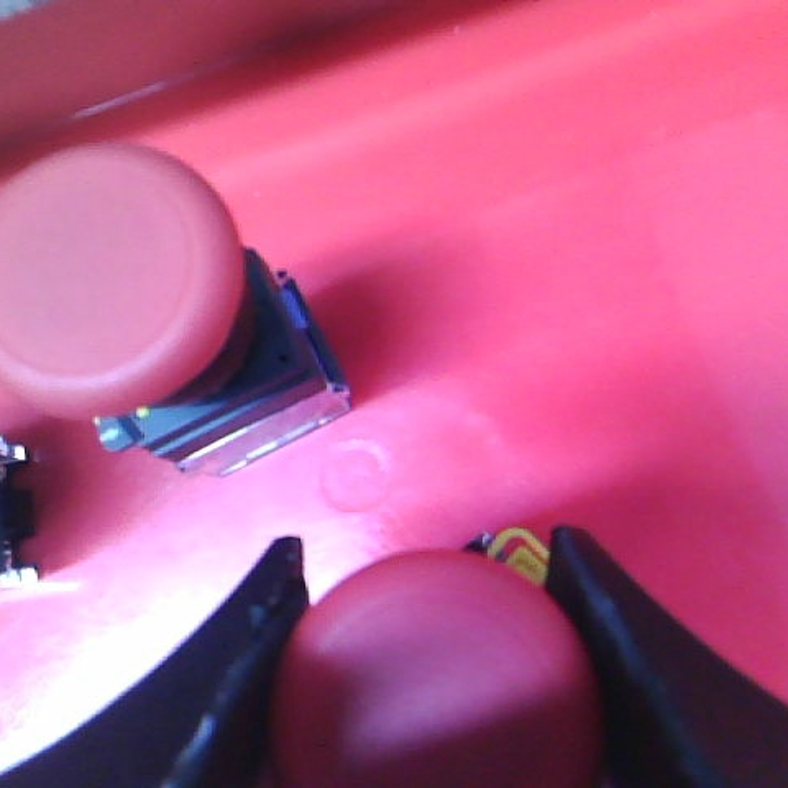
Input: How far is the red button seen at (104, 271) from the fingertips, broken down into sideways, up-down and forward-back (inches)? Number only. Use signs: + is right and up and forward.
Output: (-1.8, 1.8, 0.3)
